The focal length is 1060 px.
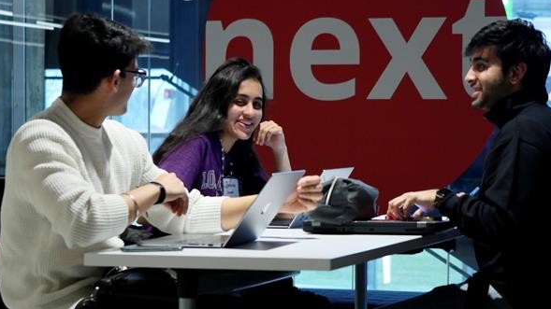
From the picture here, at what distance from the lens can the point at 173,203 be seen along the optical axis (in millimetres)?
2659

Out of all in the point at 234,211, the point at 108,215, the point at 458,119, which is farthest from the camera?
the point at 458,119

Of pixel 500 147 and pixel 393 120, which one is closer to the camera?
pixel 500 147

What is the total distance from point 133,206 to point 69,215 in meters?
0.19

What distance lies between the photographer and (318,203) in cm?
293

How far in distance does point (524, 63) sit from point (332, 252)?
0.92 metres

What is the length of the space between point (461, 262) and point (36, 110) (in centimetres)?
238

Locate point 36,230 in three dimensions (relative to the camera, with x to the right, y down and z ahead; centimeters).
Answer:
(-55, 17, 244)

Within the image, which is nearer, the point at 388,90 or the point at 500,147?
the point at 500,147

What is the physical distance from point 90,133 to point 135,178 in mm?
316

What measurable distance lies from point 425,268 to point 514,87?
2448 millimetres

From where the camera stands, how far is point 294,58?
505cm

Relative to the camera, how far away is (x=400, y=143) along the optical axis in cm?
495

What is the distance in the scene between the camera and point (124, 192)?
108 inches

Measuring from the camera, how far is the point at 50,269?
2.44 metres

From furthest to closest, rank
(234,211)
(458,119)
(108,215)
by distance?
(458,119) → (234,211) → (108,215)

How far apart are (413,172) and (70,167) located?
9.07 feet

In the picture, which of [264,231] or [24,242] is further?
[264,231]

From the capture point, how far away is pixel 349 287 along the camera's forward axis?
526 centimetres

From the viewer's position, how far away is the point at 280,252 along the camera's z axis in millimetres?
2254

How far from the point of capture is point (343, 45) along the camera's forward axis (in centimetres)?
501

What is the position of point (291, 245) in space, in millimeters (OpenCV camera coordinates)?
(37, 214, 2465)

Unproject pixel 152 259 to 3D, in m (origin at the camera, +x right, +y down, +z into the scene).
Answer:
(-0.25, 0.22, 2.18)
